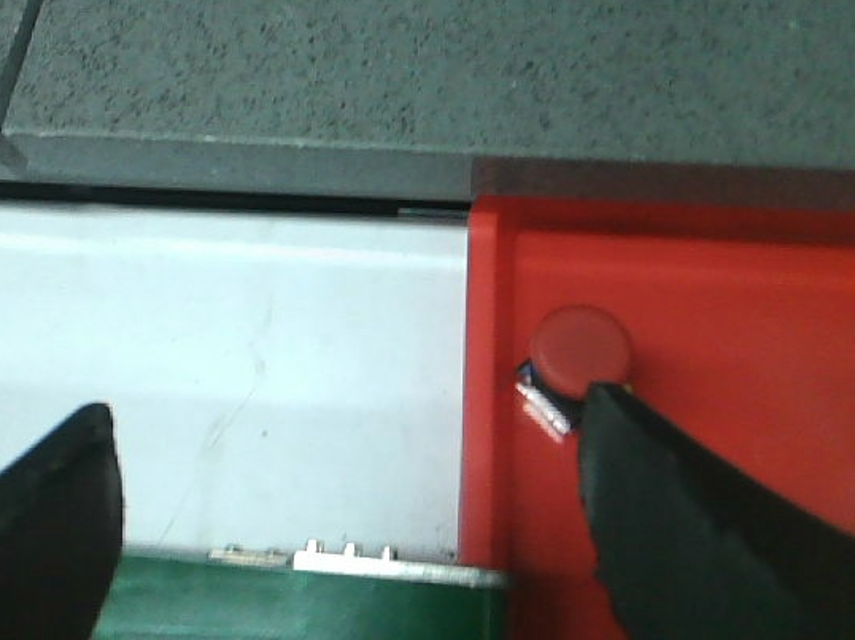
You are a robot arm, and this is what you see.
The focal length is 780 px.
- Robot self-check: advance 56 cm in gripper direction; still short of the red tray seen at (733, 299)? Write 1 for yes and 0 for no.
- 0
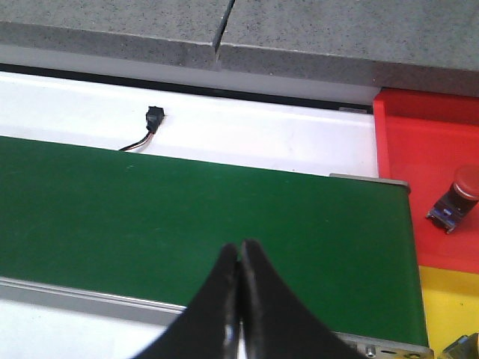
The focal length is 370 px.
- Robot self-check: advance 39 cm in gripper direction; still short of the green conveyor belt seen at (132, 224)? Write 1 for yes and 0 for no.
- 0
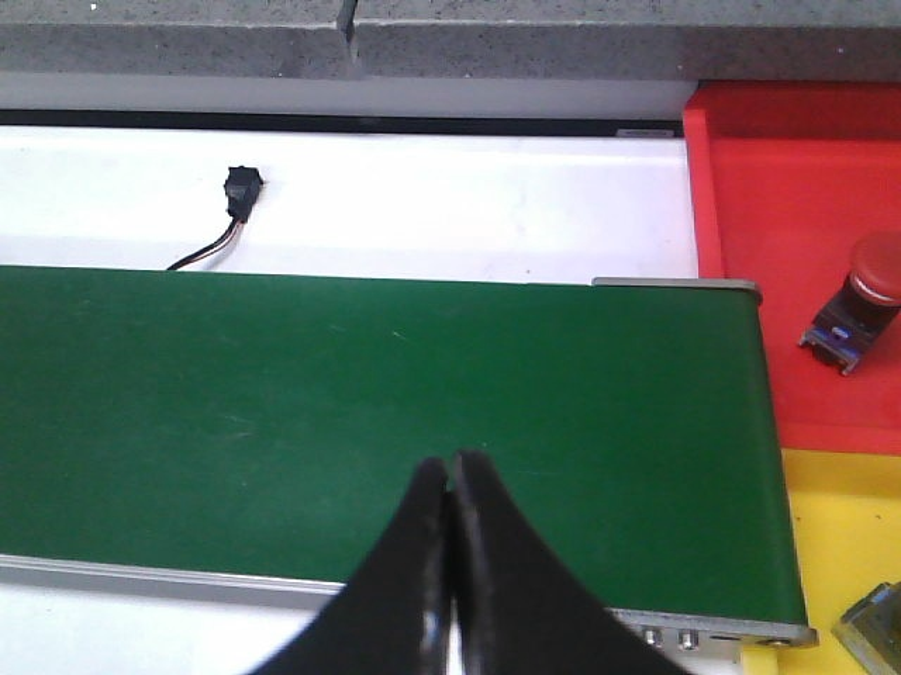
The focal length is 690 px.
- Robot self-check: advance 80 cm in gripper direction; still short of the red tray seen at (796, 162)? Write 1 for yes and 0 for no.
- 0
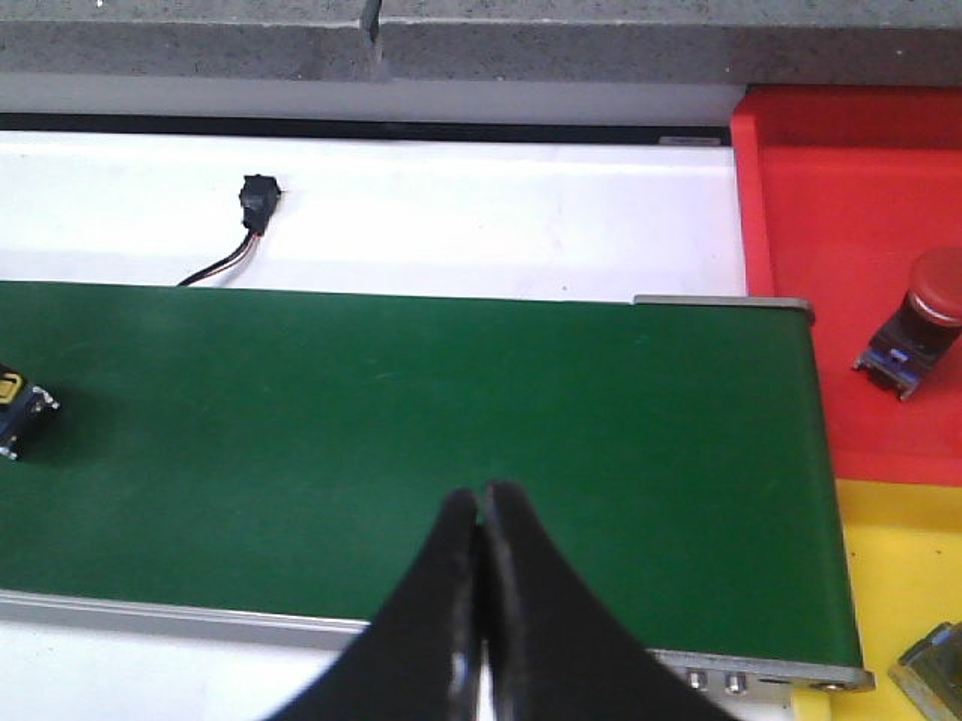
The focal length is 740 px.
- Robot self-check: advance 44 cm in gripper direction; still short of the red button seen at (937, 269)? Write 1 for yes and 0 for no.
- 0
